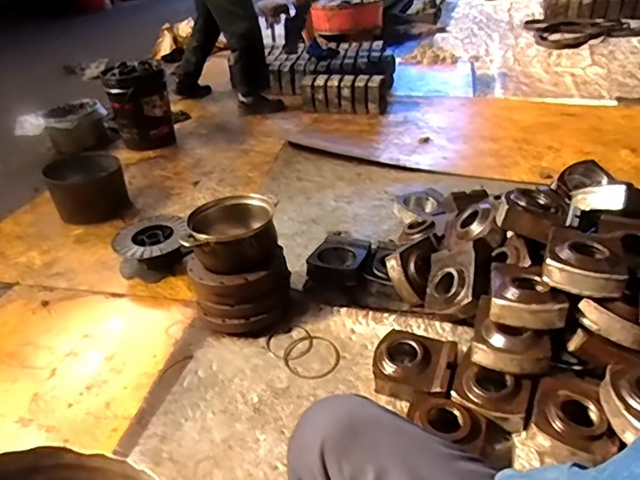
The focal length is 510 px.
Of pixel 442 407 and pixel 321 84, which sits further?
pixel 321 84

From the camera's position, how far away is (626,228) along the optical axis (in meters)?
1.224

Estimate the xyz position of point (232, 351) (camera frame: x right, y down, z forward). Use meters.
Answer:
(-0.218, 0.277, 1.271)

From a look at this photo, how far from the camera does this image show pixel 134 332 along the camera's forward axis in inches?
55.59

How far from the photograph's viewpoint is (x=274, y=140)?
7.597ft

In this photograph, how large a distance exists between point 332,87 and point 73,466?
6.889 ft

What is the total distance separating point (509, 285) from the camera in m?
1.080

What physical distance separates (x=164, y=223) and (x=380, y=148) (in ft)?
3.122

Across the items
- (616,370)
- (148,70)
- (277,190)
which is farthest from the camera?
(148,70)

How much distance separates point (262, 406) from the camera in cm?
114.9

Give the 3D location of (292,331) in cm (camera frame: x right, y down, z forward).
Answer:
(-7.1, 23.7, 132.0)

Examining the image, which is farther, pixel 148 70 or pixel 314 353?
pixel 148 70

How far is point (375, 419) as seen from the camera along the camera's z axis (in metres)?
0.513

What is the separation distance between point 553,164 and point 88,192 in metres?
1.733

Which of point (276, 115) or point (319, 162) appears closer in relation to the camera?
point (319, 162)

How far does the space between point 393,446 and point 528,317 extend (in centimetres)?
66.6

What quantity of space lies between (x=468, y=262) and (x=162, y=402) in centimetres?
78.6

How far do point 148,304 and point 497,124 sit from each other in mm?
1583

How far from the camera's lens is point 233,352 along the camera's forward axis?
1.268 meters

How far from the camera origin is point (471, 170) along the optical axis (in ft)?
6.262

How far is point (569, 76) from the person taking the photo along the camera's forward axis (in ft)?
8.219

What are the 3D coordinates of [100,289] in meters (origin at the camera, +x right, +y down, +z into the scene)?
(-0.675, 0.152, 1.567)

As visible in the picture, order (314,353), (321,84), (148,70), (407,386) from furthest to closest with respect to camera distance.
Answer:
(321,84)
(148,70)
(314,353)
(407,386)
